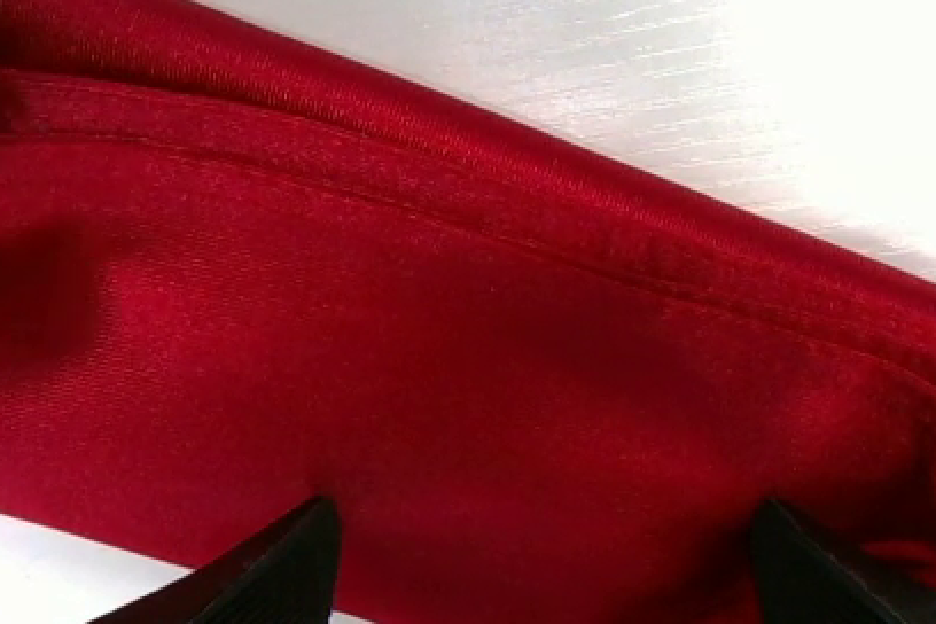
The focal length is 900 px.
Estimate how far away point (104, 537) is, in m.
0.157
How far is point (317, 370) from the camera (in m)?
0.141
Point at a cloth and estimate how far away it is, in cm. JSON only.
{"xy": [269, 276], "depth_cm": 13.5}
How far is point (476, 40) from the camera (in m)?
0.130
